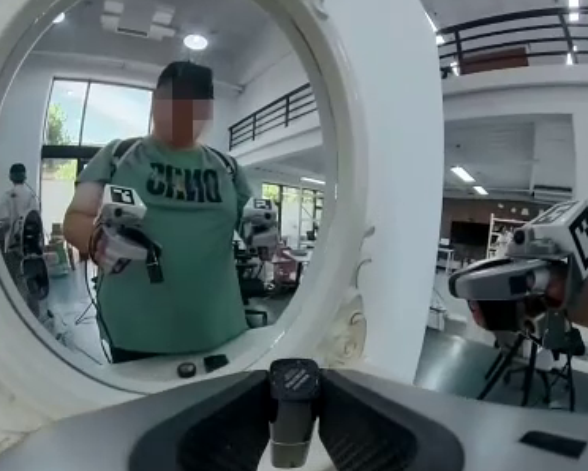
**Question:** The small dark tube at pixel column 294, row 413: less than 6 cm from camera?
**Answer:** Nope.

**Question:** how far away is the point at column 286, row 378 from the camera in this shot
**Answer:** 10 cm.

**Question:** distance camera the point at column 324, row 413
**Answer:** 9 cm.

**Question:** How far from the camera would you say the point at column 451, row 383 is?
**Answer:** 146 cm.

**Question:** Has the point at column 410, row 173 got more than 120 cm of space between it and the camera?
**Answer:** Nope.

